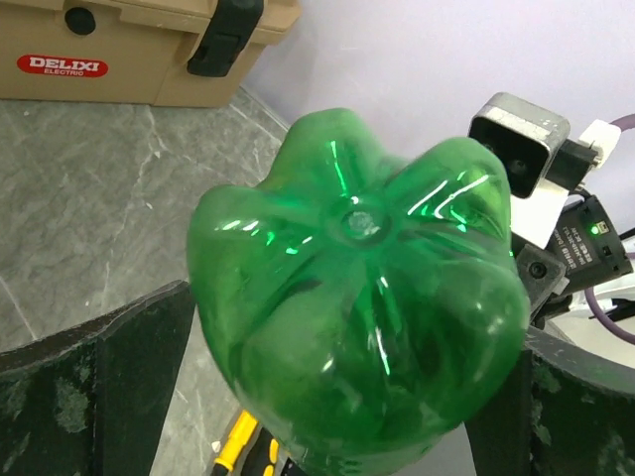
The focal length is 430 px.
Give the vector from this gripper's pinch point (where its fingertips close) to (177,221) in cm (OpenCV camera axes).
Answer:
(-16.0, -3.7, 34.7)

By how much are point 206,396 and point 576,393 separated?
1.353ft

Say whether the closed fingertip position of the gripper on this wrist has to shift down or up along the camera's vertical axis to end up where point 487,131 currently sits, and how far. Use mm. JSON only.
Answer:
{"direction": "up", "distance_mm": 72}

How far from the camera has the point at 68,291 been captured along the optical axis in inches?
15.86

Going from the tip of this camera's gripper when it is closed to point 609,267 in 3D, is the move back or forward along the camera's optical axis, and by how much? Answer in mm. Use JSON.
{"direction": "forward", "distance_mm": 111}

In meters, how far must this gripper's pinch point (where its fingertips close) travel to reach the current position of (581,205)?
0.21

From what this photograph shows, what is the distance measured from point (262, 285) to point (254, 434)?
0.38 m

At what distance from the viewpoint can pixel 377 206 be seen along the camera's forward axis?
0.09 m

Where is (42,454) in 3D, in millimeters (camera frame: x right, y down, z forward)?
(-47, 37, 75)

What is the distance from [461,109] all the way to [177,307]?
0.56 meters

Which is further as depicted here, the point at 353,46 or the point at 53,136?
the point at 353,46

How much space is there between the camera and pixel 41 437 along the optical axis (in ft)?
0.24

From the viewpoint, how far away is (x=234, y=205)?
0.312 ft

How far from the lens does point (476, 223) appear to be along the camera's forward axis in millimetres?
90

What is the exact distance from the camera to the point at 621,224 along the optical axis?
1.989 feet

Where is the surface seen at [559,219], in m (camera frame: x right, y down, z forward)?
(0.156, -0.012, 0.269)

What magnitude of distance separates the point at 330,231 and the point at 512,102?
6.53 inches

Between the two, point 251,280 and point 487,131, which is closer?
point 251,280

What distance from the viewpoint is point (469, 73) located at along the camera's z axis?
56.3 cm

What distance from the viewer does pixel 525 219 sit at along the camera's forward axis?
22.0 centimetres

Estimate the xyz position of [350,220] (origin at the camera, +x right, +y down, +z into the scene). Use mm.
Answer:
(7, -4, 92)

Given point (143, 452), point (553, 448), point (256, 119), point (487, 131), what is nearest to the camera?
point (553, 448)

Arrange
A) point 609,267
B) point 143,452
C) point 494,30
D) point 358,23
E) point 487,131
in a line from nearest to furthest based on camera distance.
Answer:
point 143,452
point 487,131
point 609,267
point 494,30
point 358,23

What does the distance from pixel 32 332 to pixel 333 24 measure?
1.691 ft

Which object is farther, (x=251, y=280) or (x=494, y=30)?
(x=494, y=30)

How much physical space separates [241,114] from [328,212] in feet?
1.90

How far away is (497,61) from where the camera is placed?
540 mm
